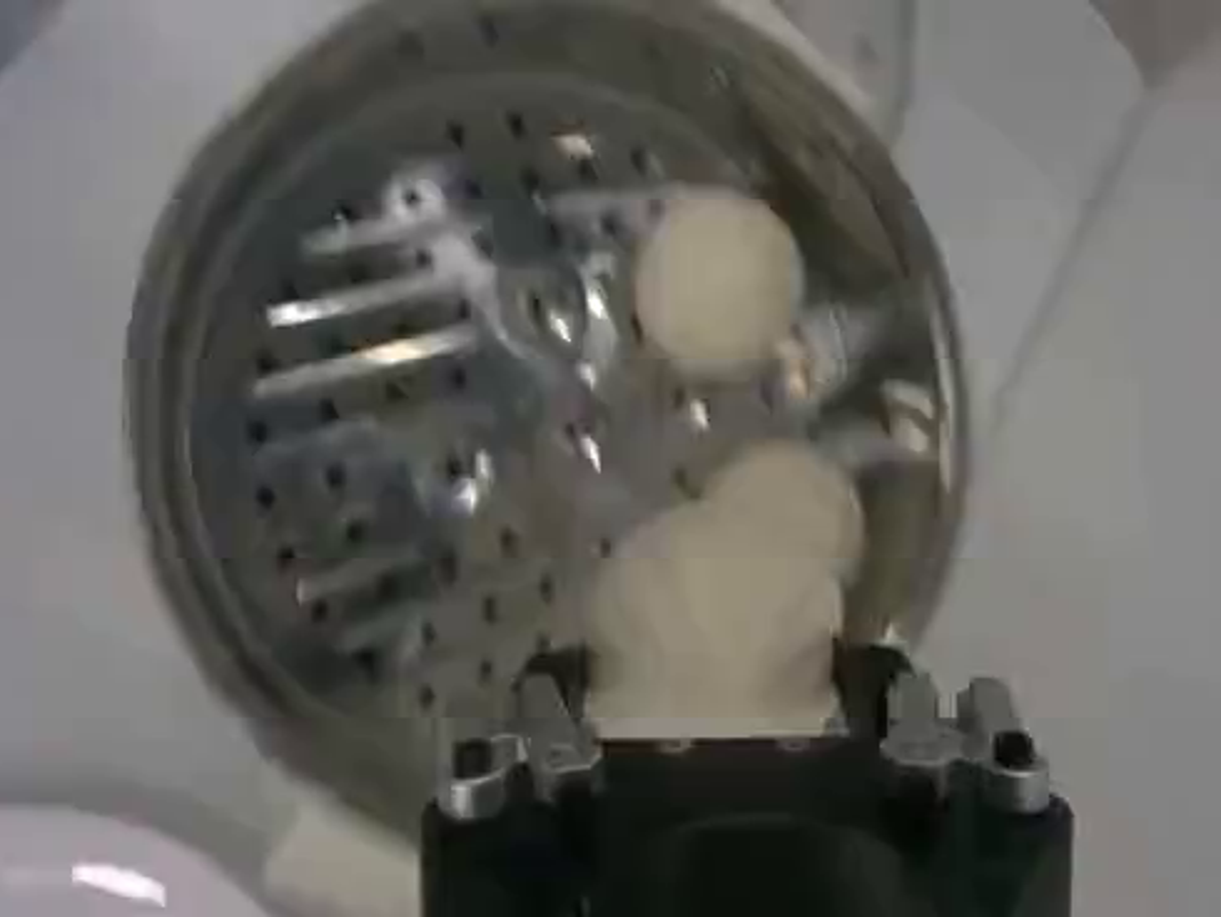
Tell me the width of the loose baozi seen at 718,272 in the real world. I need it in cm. Best guess: 6.9 centimetres.
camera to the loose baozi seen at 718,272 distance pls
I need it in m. About 0.315 metres.
